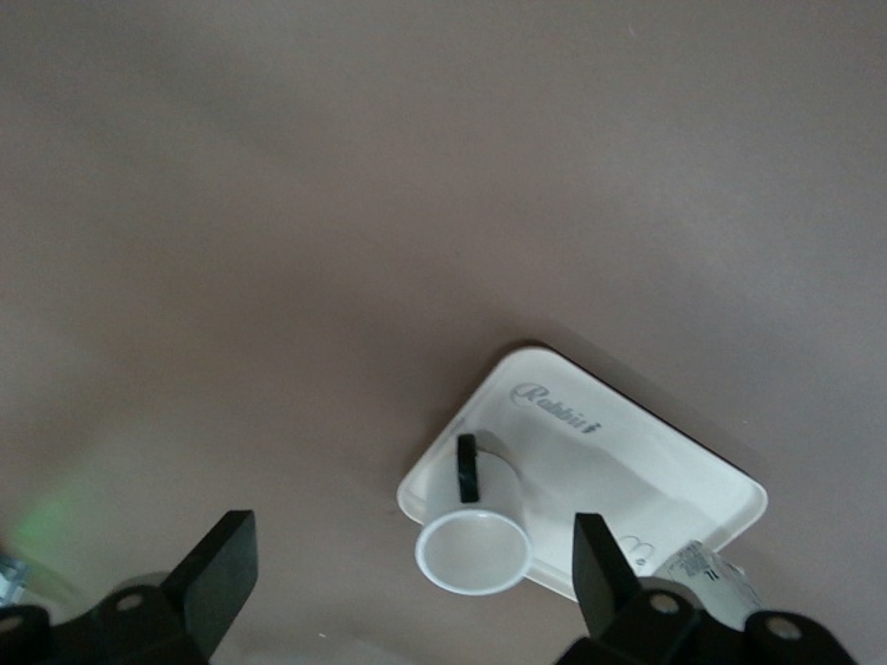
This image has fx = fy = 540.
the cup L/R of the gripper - Right.
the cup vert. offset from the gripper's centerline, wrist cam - Down by 6.0 in.
